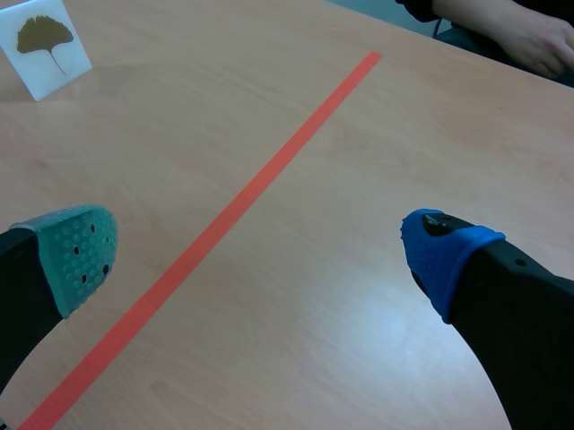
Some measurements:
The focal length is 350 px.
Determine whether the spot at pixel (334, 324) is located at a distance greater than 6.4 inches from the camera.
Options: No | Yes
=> Yes
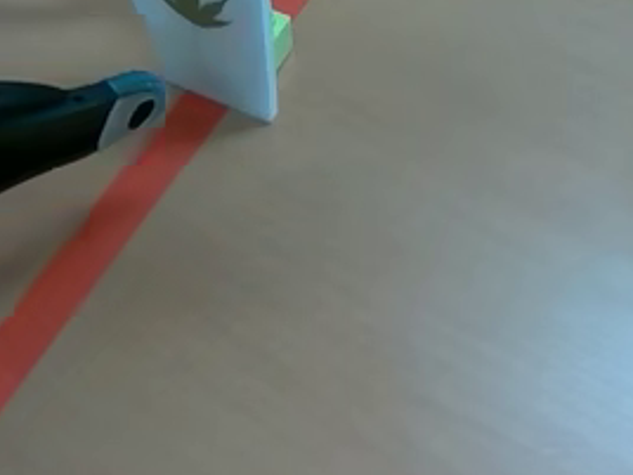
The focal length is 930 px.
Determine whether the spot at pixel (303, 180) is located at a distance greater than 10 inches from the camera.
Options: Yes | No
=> Yes
